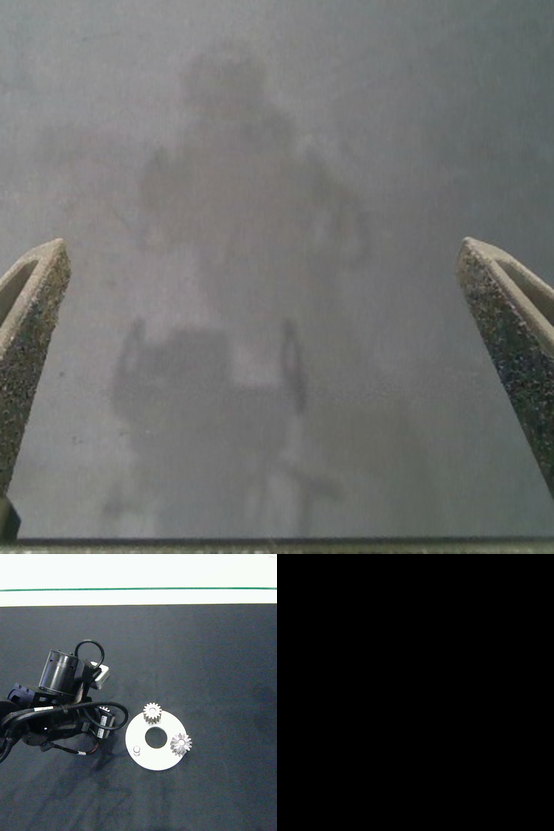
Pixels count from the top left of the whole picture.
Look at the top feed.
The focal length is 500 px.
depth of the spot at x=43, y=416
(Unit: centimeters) 32
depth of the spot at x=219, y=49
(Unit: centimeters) 36
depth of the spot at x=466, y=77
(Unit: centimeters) 40
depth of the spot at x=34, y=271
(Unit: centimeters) 10
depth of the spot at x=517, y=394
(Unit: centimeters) 11
